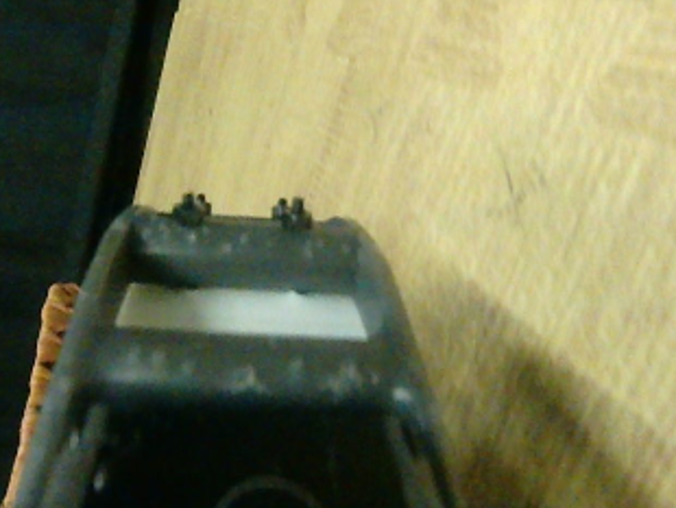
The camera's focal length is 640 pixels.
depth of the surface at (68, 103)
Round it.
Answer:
approximately 53 centimeters
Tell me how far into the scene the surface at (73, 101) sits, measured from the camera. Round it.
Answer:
approximately 53 centimeters
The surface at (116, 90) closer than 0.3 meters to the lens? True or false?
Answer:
false
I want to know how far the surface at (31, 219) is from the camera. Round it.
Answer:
approximately 54 centimeters
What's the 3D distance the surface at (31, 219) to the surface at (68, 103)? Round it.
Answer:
approximately 10 centimeters
